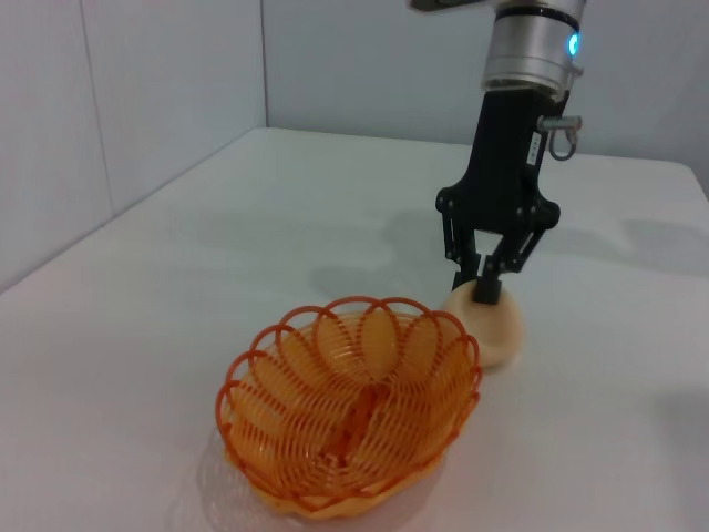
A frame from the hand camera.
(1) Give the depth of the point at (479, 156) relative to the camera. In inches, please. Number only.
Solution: 17
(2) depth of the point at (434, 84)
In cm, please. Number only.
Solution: 84
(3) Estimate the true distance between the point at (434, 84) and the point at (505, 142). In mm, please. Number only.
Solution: 457
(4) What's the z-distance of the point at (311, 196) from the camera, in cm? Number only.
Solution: 70
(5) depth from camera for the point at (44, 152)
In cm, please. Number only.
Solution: 53
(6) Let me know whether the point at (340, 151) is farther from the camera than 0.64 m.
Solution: Yes.
